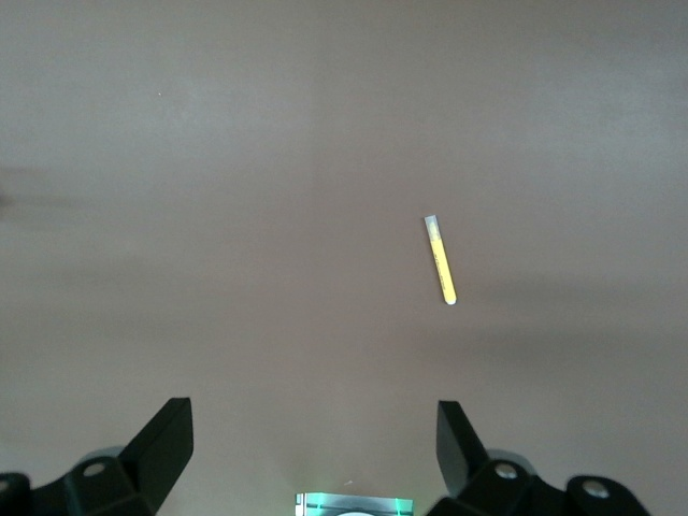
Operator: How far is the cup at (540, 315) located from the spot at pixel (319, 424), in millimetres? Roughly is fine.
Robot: can't see any cup
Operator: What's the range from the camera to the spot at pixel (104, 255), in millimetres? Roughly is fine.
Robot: 617
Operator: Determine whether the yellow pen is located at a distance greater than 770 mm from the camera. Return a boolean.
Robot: false
